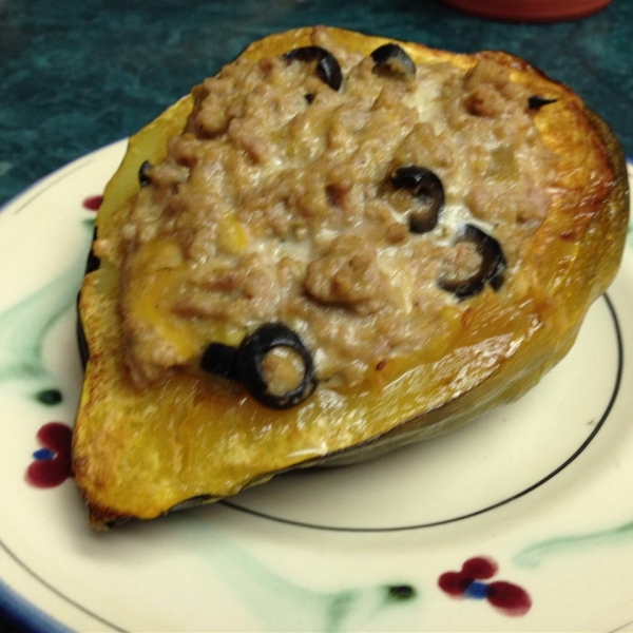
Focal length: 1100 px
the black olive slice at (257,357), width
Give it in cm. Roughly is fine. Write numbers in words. two centimetres
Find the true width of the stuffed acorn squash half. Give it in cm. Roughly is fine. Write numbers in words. ten centimetres
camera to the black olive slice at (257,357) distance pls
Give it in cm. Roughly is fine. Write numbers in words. twenty-three centimetres
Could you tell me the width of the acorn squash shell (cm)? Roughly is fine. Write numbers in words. nine centimetres
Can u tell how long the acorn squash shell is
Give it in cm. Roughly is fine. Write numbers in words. fourteen centimetres
